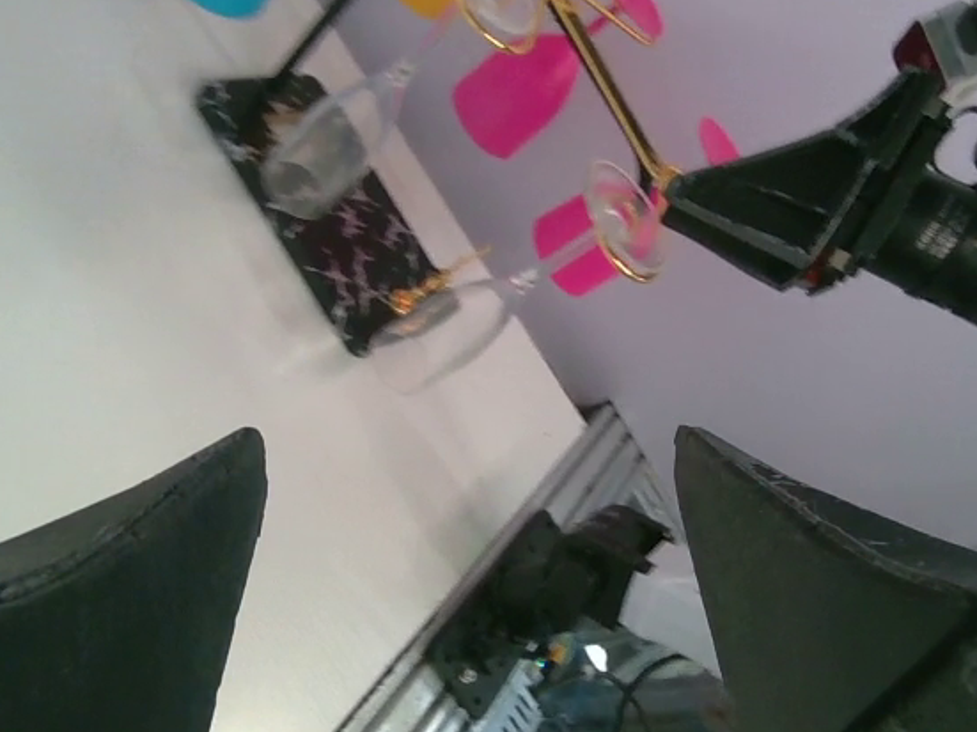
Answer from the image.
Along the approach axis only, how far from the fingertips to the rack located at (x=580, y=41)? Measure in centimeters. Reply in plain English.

The approach depth from the fingertips to the rack located at (x=580, y=41) is about 38.1 centimetres.

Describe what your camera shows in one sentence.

Clear and bright pink stemmed glasses hang from a gold-coloured holder with a black marbled base on a white table, with a black robot gripper reaching in from the right and dark gripper fingers in the lower corners.

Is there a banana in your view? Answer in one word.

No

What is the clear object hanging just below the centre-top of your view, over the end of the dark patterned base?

A clear plastic wine glass

